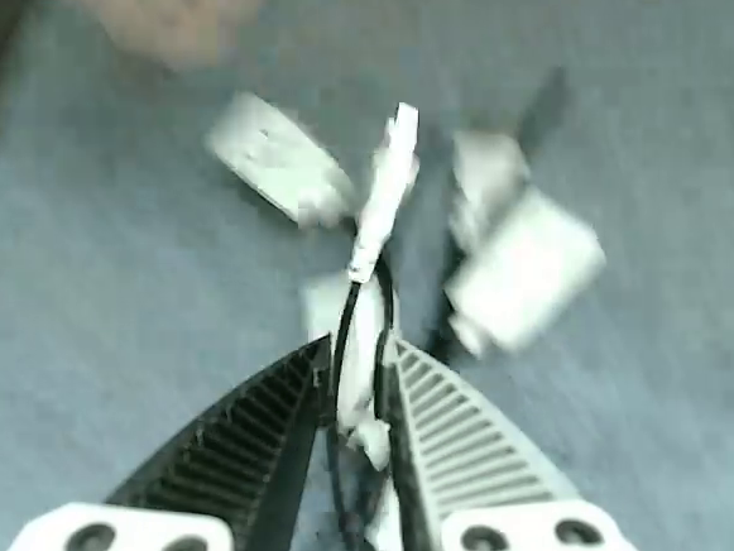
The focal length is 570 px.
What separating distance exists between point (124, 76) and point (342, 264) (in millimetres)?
128

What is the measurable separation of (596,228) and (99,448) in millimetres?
216

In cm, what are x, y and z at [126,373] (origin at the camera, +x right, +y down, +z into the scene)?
(-10.1, 4.1, 23.9)

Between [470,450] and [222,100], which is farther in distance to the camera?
[222,100]

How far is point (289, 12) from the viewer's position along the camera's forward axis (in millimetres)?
235

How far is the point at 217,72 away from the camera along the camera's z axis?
238 millimetres

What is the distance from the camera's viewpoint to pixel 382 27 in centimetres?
22.7

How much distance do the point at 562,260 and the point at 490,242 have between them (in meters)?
0.024

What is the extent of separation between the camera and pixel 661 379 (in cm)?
19.7

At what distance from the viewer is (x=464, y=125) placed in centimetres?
21.7

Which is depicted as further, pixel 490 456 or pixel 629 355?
pixel 629 355

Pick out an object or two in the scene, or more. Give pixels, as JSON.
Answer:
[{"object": "plug", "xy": [378, 207]}]

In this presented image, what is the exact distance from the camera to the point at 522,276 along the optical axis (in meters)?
0.192

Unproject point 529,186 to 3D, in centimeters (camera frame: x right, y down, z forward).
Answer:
(5.9, -3.2, 21.1)

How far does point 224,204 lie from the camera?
9.19 inches

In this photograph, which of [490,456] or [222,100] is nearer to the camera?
[490,456]

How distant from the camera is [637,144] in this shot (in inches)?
8.03

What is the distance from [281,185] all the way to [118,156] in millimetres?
81
